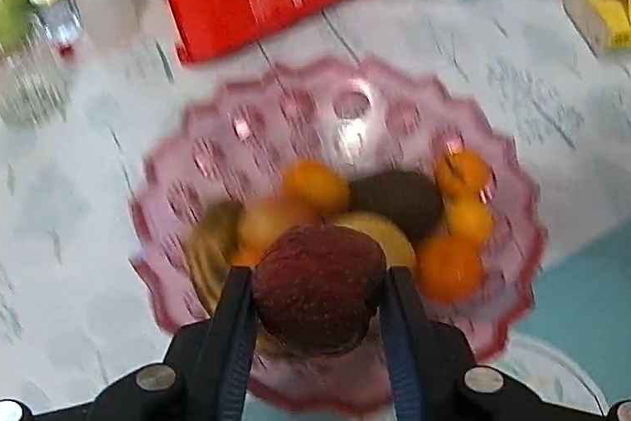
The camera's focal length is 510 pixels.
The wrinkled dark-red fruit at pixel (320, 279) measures 2.8 cm across.
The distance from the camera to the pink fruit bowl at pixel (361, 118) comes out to 41.8 cm.
